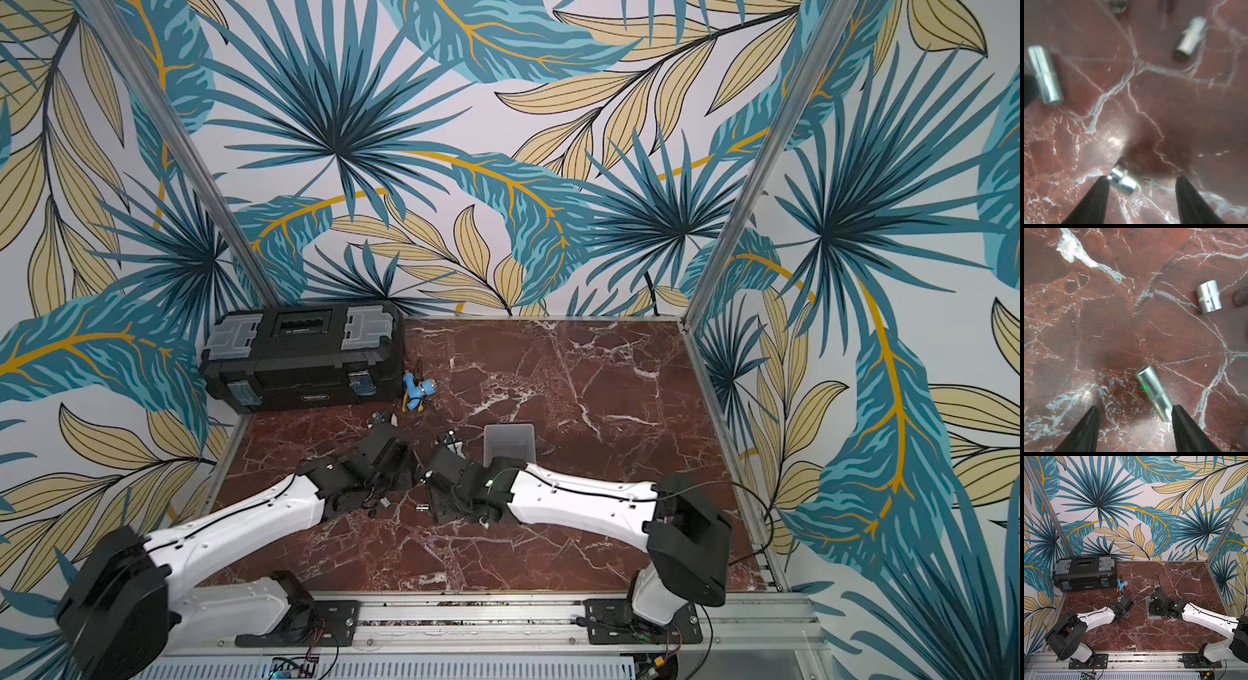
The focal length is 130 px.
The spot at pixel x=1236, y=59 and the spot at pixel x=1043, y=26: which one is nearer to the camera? The spot at pixel x=1236, y=59.
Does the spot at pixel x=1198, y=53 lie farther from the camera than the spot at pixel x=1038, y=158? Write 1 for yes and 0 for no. 0
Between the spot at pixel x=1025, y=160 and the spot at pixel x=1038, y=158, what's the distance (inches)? Roughly 0.7 inches.
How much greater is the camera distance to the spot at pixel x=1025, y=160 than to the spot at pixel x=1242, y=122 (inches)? Roughly 2.2 inches.
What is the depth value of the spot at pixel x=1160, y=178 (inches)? Roughly 4.8 inches.
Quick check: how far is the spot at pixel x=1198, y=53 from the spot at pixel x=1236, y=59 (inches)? Roughly 1.1 inches.
